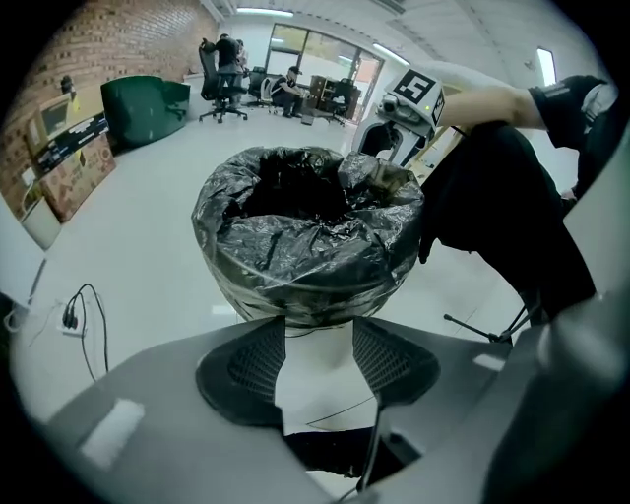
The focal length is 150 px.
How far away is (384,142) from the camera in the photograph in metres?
0.236

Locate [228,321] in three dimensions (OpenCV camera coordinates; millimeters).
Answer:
(-214, 180, 309)

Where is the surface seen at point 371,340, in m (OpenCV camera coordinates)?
(0.031, 0.053, 0.074)

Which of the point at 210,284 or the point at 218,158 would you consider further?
the point at 218,158

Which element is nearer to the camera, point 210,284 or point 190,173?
point 210,284

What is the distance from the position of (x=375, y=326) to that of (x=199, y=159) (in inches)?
46.22

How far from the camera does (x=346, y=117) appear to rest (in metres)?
3.118

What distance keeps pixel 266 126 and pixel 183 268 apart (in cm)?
195.2

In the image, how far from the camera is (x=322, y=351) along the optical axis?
1.050 ft

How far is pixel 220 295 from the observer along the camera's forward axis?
0.339 metres

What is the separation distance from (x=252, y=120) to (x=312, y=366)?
8.723 feet

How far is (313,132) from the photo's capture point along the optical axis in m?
1.735

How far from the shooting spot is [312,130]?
1816 mm

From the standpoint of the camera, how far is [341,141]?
1.745 m

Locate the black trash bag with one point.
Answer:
(294, 250)

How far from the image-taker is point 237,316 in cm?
32.3

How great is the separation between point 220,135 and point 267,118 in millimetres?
1311

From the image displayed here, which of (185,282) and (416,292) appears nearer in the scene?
(185,282)
